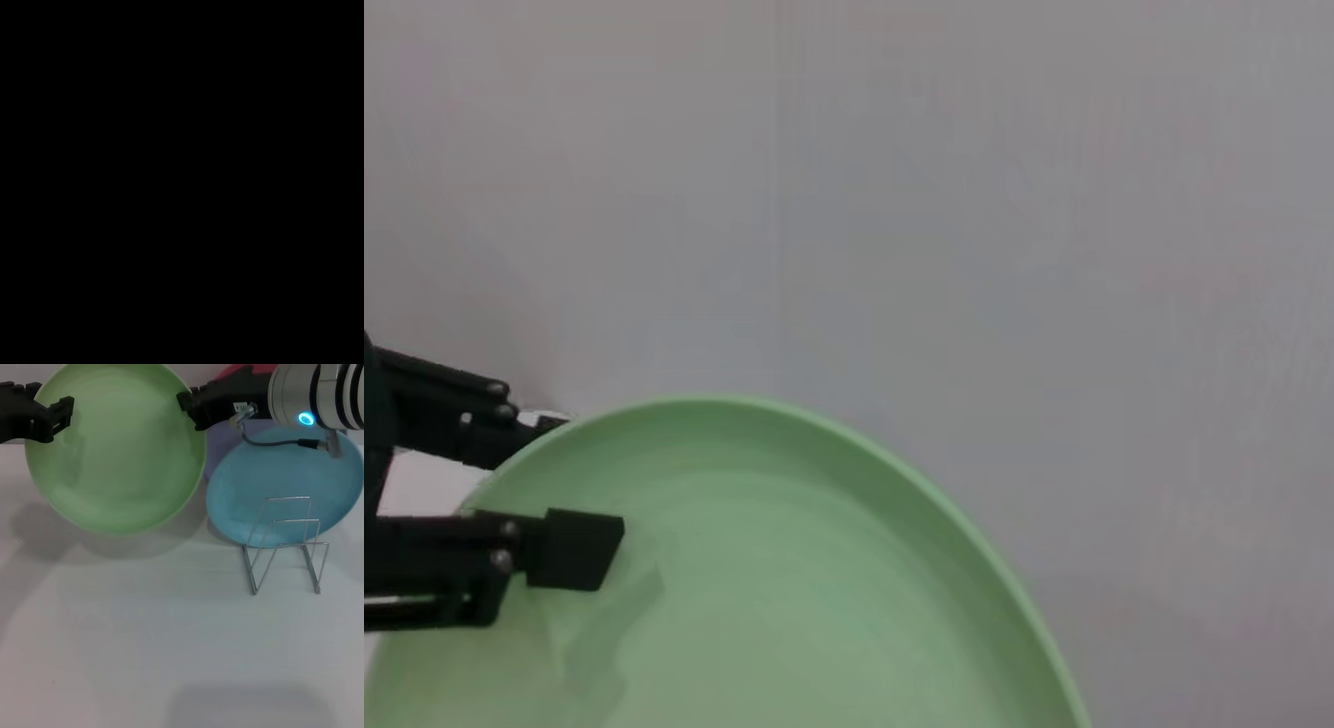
From where the picture was taken, the spot at (1003, 162) is about 0.357 metres away.
From the lens, the spot at (1027, 84) is about 0.342 metres away.
From the lens, the spot at (1260, 272) is about 0.311 metres away.
From the lens, the spot at (617, 297) is about 0.536 metres away.
